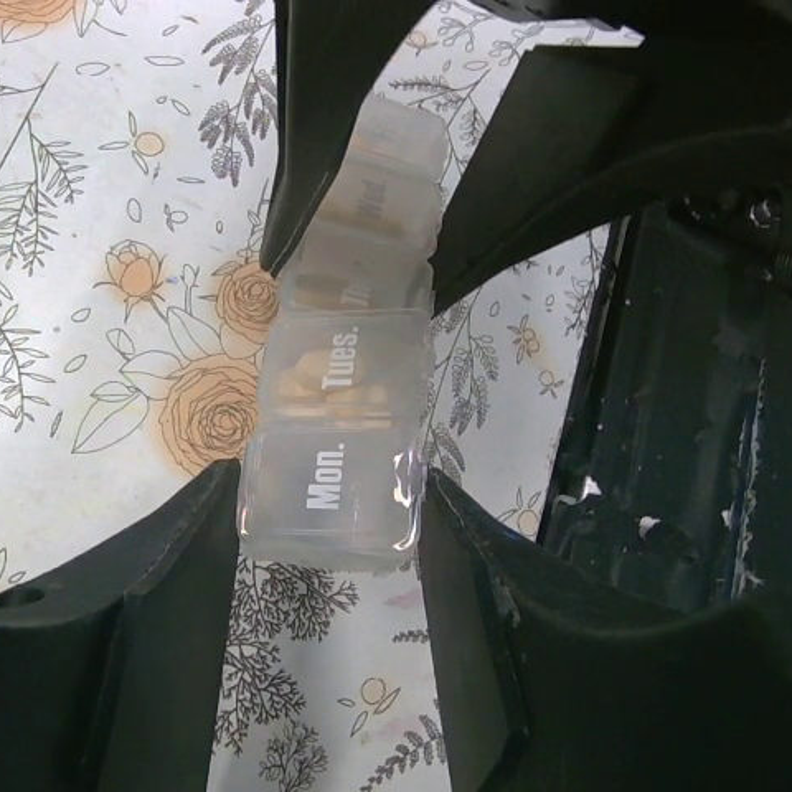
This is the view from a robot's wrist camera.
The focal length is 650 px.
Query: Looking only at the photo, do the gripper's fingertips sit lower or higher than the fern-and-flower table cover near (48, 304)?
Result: Lower
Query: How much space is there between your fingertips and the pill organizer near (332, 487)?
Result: 14 mm
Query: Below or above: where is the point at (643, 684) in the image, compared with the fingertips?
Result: Below
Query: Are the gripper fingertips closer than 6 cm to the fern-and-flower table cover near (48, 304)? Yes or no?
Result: No
